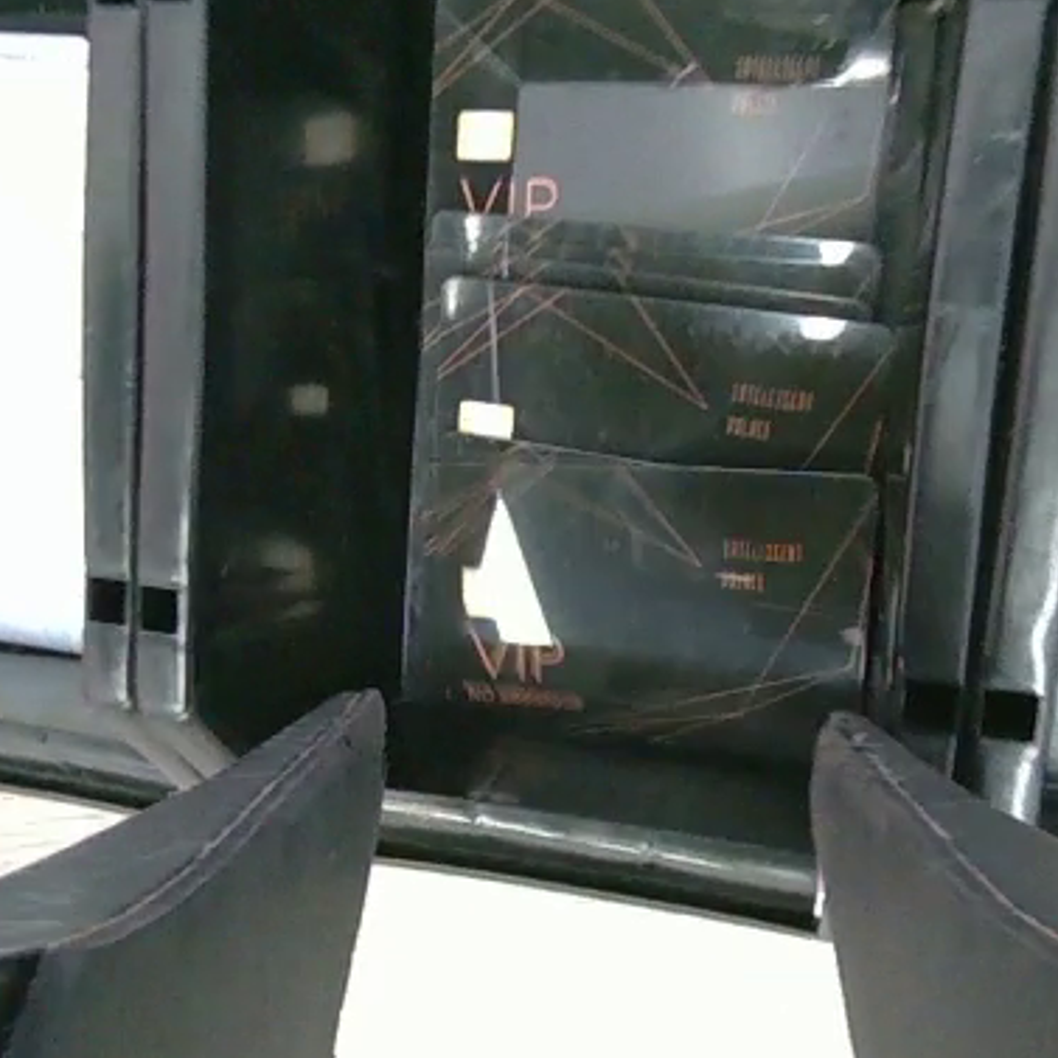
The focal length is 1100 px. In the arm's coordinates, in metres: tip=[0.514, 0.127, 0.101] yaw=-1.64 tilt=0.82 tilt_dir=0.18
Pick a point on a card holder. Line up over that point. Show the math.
Card holder: at (599, 599)
Spot straight below the gripper: (688, 664)
Gap right in the picture ≈ -0.018 m
Gap up in the picture ≈ 0.013 m
Picture right, in the arm's axes = (cos(yaw), sin(yaw)) = (cos(-1.64), sin(-1.64)) = (-0.069, -0.998)
Picture up, in the arm's axes = (-sin(yaw), cos(yaw)) = (0.998, -0.069)
Move = gap right * picture right + gap up * picture up = -0.018 * (-0.069, -0.998) + 0.013 * (0.998, -0.069) = (0.014, 0.017) m
New position = tip + move = (0.514, 0.127) + (0.014, 0.017) = (0.528, 0.144) m
Length of the move = sqrt(0.014^2 + 0.017^2) = 0.022 m
Lined up to begin with (within 0.02 m)? 0.022 >= 0.02, so no
